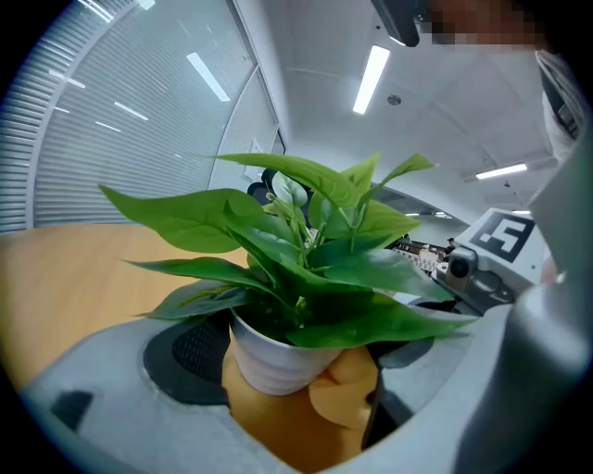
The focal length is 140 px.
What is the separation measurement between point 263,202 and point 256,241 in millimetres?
886

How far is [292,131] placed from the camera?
2.806 metres

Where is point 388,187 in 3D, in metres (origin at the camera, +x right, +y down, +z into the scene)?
(2.219, -1.152, 2.959)

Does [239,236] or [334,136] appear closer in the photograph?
[239,236]

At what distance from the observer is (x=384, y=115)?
1.995 m

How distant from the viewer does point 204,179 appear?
3.165ft

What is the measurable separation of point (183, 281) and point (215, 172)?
45.87 inches

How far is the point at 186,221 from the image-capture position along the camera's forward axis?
83 mm

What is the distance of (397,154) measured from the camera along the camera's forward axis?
2619 millimetres

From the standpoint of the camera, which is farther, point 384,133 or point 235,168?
point 384,133

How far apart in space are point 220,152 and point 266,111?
1.121 meters

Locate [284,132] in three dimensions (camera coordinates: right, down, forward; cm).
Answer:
(-24.7, -202.5, 241.1)

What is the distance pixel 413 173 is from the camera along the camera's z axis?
2729 mm

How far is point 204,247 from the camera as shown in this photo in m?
0.097

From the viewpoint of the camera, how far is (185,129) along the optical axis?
62.5 centimetres

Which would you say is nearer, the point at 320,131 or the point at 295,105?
the point at 295,105

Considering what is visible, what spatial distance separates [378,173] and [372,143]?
2.393 feet

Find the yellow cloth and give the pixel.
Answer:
(348, 393)
